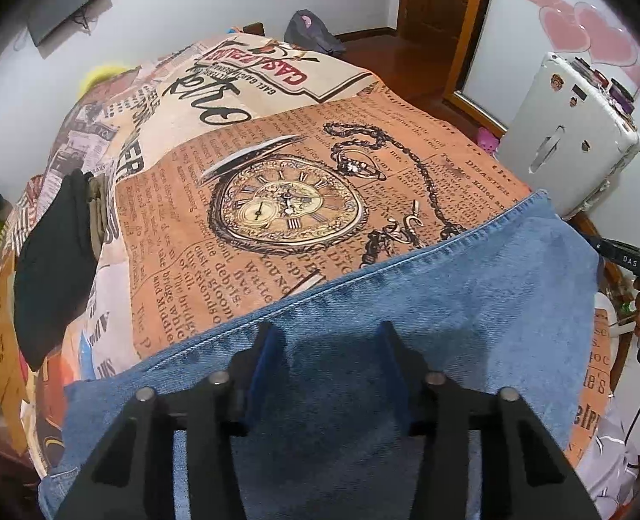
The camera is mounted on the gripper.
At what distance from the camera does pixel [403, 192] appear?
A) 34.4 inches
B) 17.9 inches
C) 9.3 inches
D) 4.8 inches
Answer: C
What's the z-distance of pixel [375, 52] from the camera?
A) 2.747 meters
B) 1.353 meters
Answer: B
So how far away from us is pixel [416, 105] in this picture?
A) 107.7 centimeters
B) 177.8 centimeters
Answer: A
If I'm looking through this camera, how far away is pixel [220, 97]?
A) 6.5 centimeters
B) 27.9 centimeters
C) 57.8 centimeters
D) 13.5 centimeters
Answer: B
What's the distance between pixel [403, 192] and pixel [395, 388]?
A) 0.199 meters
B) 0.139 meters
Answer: A
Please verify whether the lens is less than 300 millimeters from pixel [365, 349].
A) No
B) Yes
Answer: B
